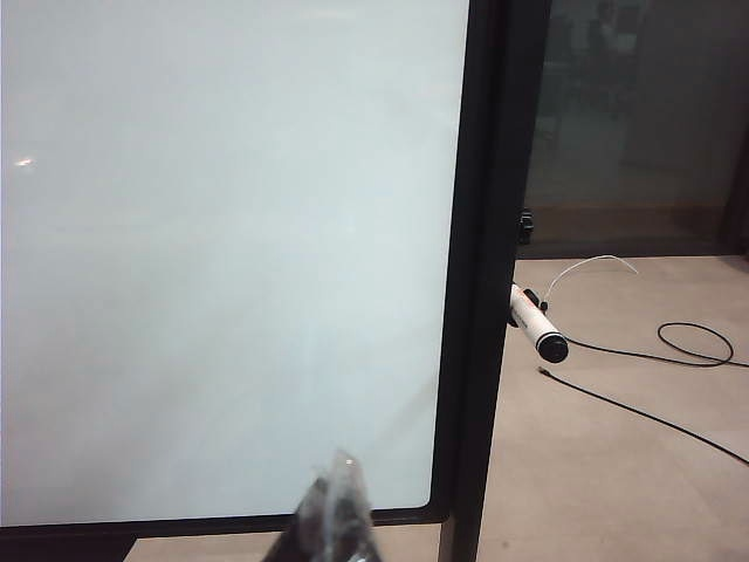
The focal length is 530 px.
sideways move needed to align with the whiteboard located at (229, 169)?
Maybe 0.075 m left.
How much farther forward along the approach axis is the whiteboard located at (229, 169) than the fingertips?
It's 0.207 m.
